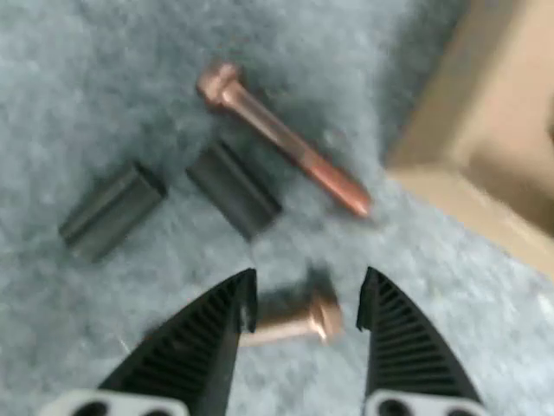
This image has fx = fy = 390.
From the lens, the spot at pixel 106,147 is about 14 cm away.
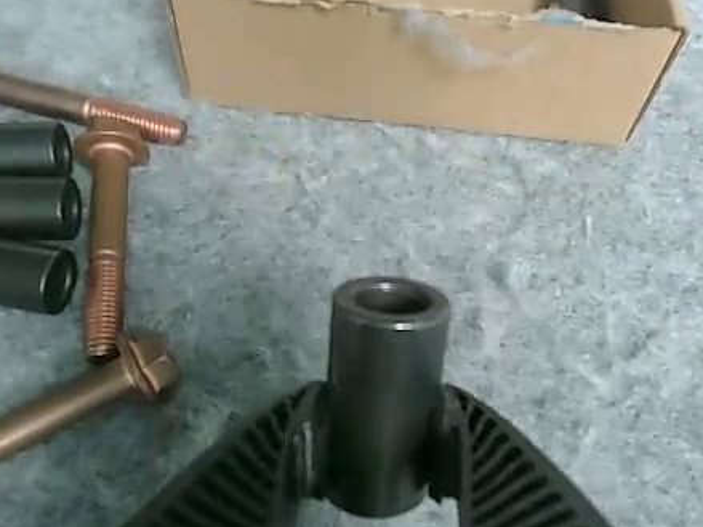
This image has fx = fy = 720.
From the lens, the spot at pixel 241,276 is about 21 cm away.
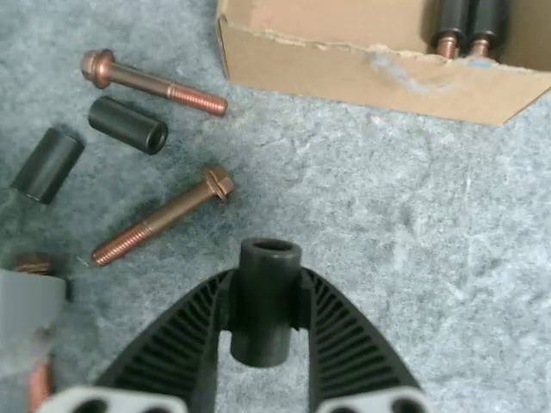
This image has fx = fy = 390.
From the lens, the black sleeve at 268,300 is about 12 cm away.
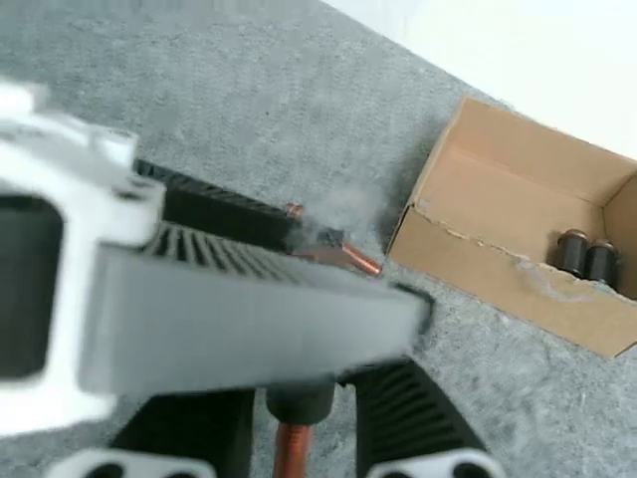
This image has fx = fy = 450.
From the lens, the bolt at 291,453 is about 12 cm away.
